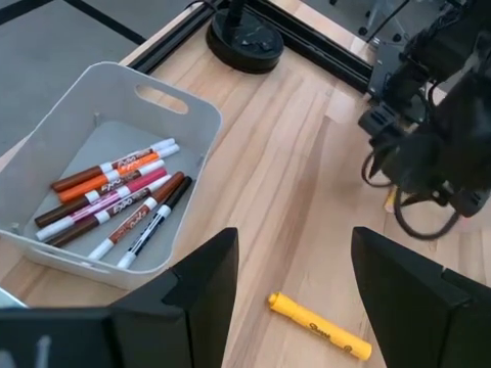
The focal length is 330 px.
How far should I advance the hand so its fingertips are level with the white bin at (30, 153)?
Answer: 16.3 centimetres
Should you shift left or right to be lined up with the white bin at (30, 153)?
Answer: left
